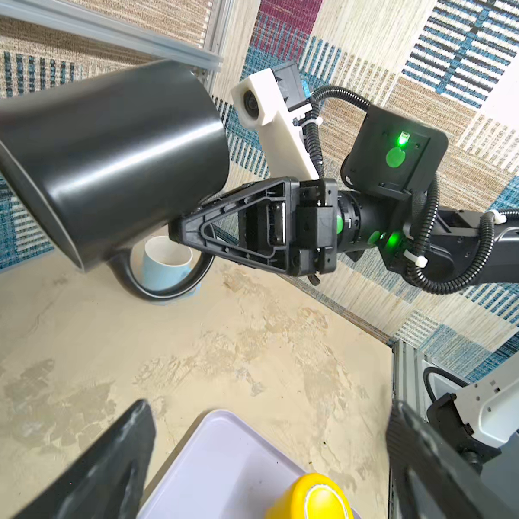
Query: Find the black mug at (109, 152) in the image. Is the yellow mug at (314, 498) to the right or left of it?
Result: right
Query: The black mug at (109, 152) is where the yellow mug at (314, 498) needs to go. Does it have to move closer to the camera or farther from the camera?
Result: closer
Query: Starting from the yellow mug at (314, 498), which way in the image do you go to reach the black mug at (109, 152): up or down?
Result: up
